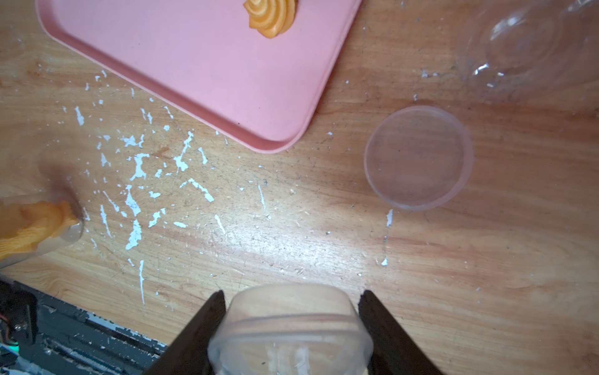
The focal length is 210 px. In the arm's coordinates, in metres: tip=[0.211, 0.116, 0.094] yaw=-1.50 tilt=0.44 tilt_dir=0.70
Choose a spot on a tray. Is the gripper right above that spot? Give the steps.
Tray: pixel (248, 82)
Where the gripper would land: (321, 237)
Error right in the image: about -0.061 m
Error up in the image: about 0.118 m
Image right, in the arm's axes = (cos(yaw), sin(yaw)) = (cos(-1.50), sin(-1.50)) = (0.071, -0.997)
Image up, in the arm's axes = (-sin(yaw), cos(yaw)) = (0.997, 0.071)
Move = error right * image right + error up * image up = -0.061 * (0.071, -0.997) + 0.118 * (0.997, 0.071) = (0.113, 0.069) m
New position = tip + move = (0.211, 0.116) + (0.113, 0.069) = (0.324, 0.185) m
Length of the move = sqrt(0.113^2 + 0.069^2) = 0.132 m
Lined up (within 0.02 m)? 0.132 >= 0.02, so no
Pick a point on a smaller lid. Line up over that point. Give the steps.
Smaller lid: pixel (419, 155)
Where the gripper would land: (321, 237)
Error right in the image: about 0.068 m
Error up in the image: about 0.062 m
Image right, in the arm's axes = (cos(yaw), sin(yaw)) = (cos(-1.50), sin(-1.50)) = (0.071, -0.997)
Image up, in the arm's axes = (-sin(yaw), cos(yaw)) = (0.997, 0.071)
Move = error right * image right + error up * image up = 0.068 * (0.071, -0.997) + 0.062 * (0.997, 0.071) = (0.067, -0.063) m
New position = tip + move = (0.211, 0.116) + (0.067, -0.063) = (0.278, 0.053) m
Length of the move = sqrt(0.067^2 + (-0.063)^2) = 0.092 m
Lined up before the move (within 0.02 m)? 0.092 >= 0.02, so no
